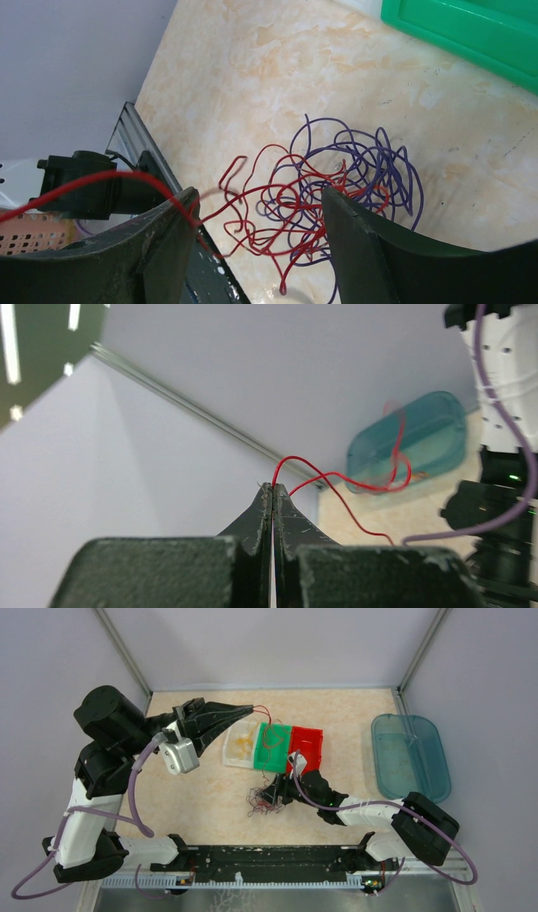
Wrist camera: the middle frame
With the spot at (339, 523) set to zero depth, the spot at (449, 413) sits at -19.6 cm.
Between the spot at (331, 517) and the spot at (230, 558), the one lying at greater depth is the spot at (331, 517).
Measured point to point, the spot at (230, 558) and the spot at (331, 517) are 102.3 cm apart.
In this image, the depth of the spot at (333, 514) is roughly 101.1 cm.
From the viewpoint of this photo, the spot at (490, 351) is 33.0 cm away.
